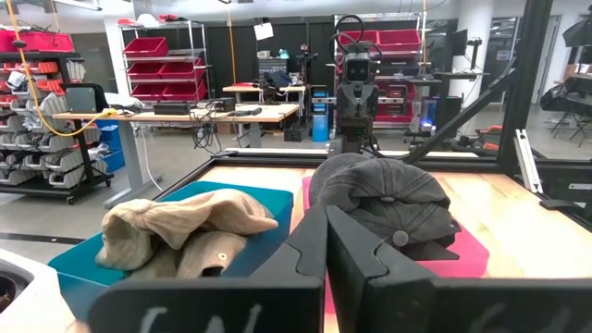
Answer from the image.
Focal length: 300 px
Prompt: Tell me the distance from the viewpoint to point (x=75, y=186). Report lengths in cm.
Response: It's about 276.0 centimetres away.

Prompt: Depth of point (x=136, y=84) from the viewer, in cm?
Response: Depth: 520.7 centimetres.

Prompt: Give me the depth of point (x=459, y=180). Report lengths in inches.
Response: 27.7 inches or so.

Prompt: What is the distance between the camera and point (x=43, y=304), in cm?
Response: About 20.5 centimetres.

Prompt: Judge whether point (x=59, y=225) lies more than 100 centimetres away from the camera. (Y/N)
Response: Y

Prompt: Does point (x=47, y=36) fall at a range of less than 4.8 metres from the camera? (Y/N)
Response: Y

